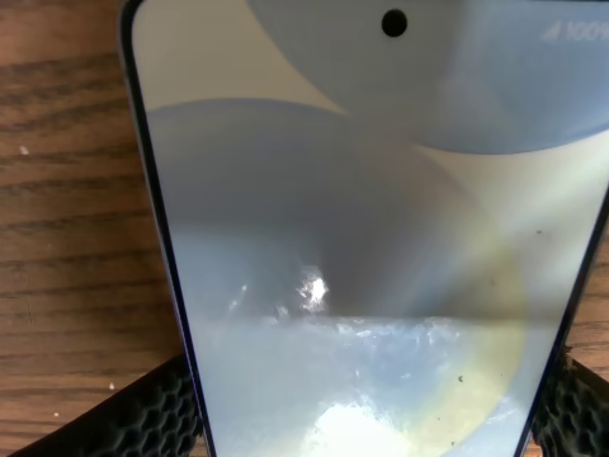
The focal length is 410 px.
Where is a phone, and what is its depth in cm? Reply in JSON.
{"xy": [390, 140], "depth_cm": 5.7}
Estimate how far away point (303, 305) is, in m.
0.071
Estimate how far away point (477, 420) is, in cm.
8.4
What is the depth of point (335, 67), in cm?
5.3
